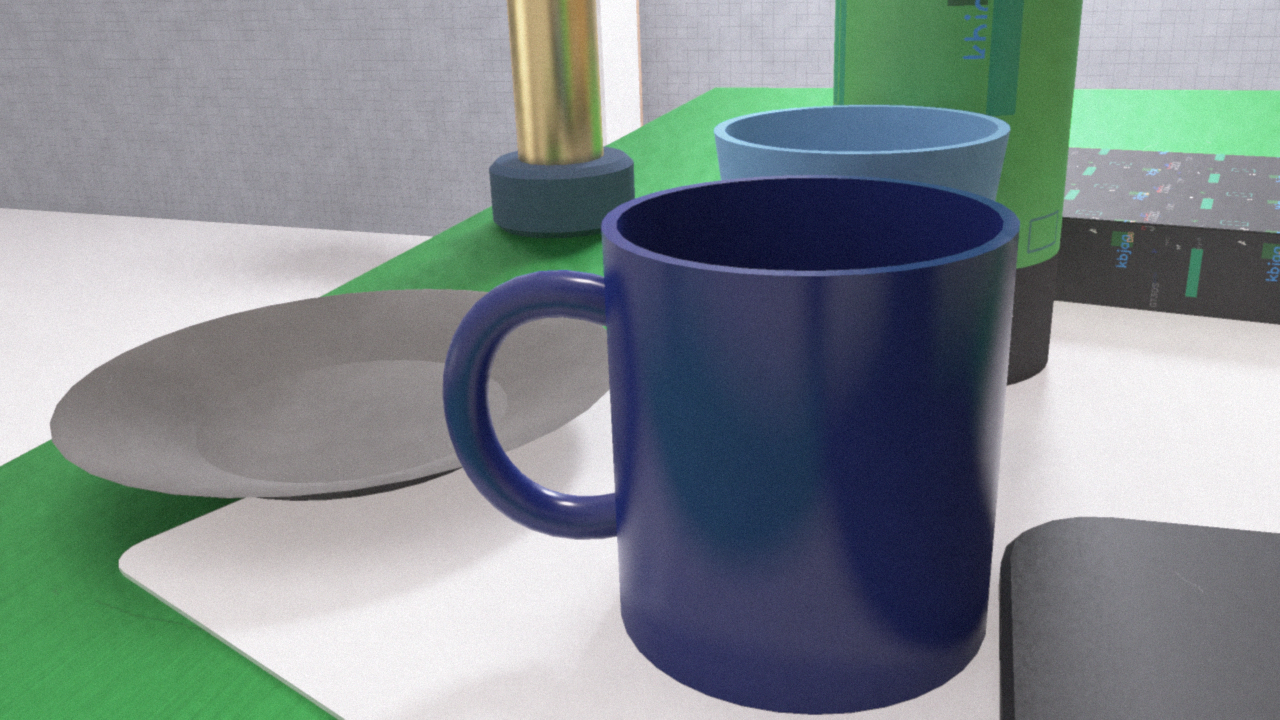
> What's the camera depth reading for the point at column 1009, row 570, in meters? Return JSON.
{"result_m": 0.251}
> Is the point at column 890, row 254 more in the foreground than the plate located at column 317, row 398? Return JSON.
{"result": true}
> depth from camera for the mug located at column 782, row 430
Answer in meters. Return JSON.
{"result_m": 0.202}
